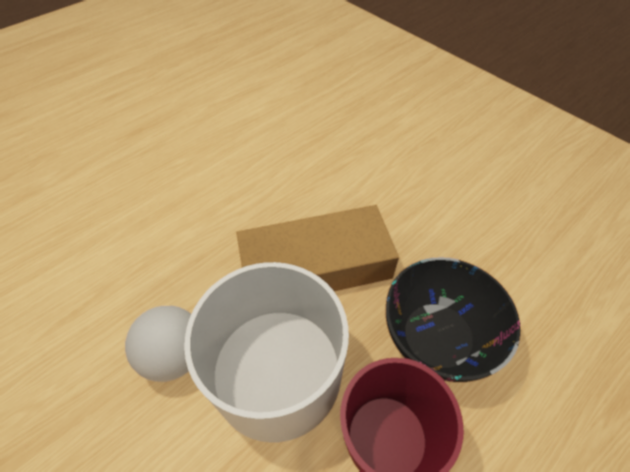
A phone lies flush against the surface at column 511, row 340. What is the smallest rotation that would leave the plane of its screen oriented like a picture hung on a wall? 10 degrees.
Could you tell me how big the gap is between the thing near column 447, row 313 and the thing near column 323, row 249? 1.6cm.
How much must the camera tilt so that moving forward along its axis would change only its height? 36 degrees.
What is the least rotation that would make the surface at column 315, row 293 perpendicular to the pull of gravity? 90 degrees.
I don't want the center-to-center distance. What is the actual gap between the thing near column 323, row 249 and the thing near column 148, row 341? 4.5cm.
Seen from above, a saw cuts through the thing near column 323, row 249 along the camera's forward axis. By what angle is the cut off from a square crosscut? 14 degrees.
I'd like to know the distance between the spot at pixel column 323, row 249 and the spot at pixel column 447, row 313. 12.7cm.
